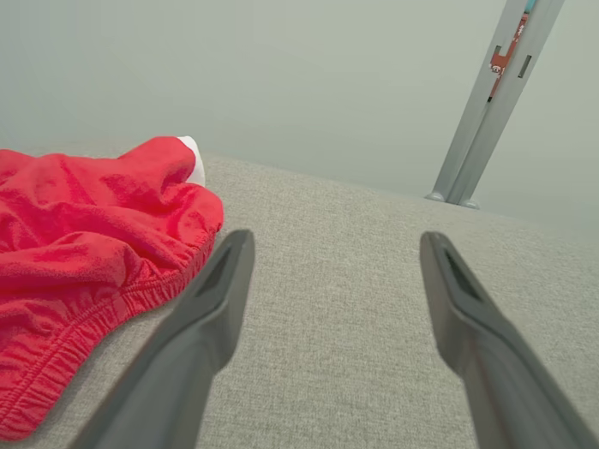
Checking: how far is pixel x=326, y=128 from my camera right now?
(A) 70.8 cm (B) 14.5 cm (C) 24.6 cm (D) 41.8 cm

A

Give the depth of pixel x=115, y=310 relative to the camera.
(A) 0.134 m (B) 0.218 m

B

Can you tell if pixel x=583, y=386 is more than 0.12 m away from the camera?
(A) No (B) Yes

B

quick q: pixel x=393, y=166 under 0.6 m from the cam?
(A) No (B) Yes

A

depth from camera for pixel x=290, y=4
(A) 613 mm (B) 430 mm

A

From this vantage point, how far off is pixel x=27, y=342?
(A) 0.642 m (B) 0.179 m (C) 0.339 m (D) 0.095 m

B

